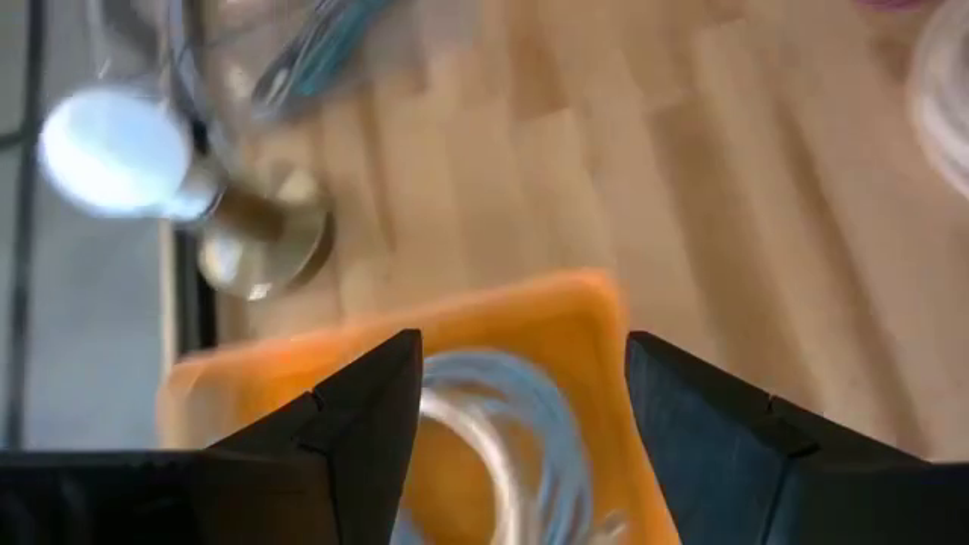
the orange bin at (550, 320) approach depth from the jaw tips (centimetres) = 18.4
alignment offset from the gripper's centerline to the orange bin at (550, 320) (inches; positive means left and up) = -1.1, -2.9
